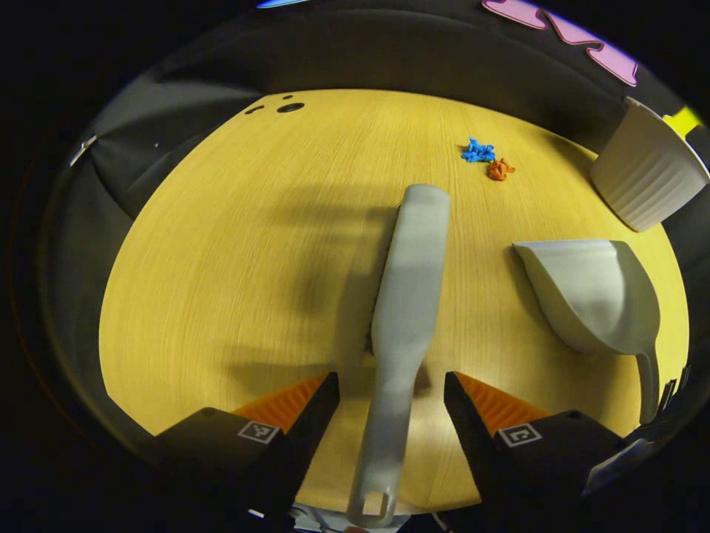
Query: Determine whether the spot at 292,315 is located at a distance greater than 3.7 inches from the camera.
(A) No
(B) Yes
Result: B
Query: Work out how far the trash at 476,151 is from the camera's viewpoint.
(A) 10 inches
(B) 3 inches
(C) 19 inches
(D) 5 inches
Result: A
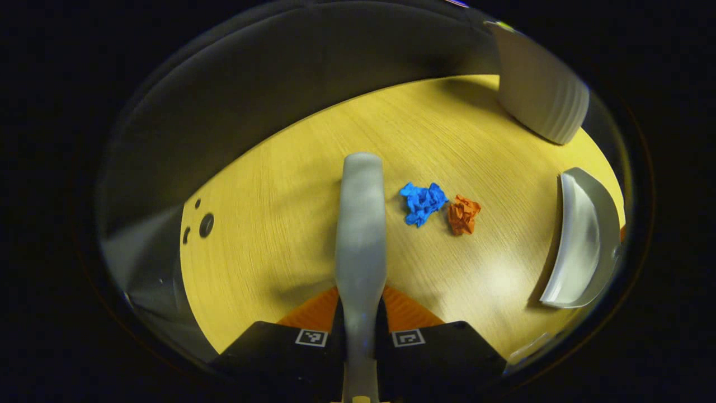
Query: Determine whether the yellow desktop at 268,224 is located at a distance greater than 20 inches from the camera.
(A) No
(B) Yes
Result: A
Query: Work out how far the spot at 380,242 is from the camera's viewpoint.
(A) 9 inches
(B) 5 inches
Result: B
